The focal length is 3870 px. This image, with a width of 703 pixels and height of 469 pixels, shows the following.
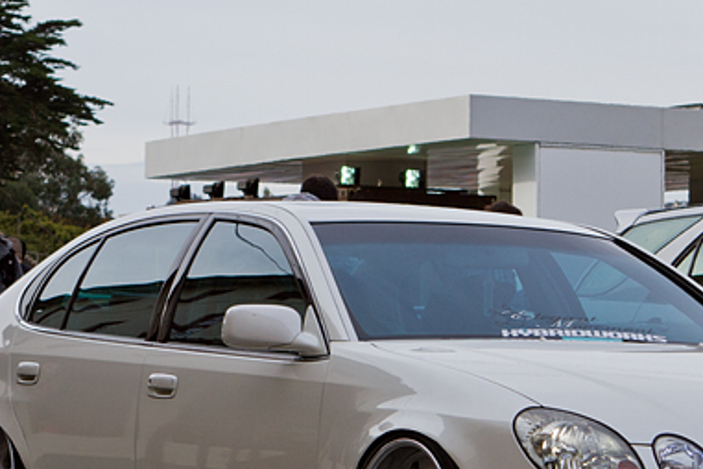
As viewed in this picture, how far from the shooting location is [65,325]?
14994mm

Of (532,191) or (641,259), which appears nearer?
(641,259)

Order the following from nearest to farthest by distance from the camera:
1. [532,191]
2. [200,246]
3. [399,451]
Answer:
[399,451] < [200,246] < [532,191]

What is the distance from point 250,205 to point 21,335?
166 centimetres

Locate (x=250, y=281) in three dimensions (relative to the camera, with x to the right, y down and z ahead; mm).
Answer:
(-353, 164, 13478)

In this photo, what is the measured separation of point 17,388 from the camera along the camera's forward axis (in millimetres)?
15022

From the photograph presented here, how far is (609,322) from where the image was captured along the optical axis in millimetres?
13062

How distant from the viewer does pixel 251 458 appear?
41.7 ft

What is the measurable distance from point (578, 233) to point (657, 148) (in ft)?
187

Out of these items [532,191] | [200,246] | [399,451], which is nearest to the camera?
[399,451]

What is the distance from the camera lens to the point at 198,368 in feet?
43.6

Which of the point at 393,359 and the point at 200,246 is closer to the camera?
the point at 393,359

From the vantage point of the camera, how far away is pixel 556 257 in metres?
13.8

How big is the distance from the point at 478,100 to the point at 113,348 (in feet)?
177

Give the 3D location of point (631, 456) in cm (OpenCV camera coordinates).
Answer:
(78, 62, 1079)

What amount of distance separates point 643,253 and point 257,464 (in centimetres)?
243

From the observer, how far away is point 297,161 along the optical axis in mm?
79675

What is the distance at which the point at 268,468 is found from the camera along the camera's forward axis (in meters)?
12.5

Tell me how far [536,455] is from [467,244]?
279cm

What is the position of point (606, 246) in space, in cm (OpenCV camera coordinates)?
(95, 4, 1442)

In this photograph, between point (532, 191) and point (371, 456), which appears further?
point (532, 191)

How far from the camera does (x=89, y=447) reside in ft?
46.3

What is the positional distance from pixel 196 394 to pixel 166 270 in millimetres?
1078
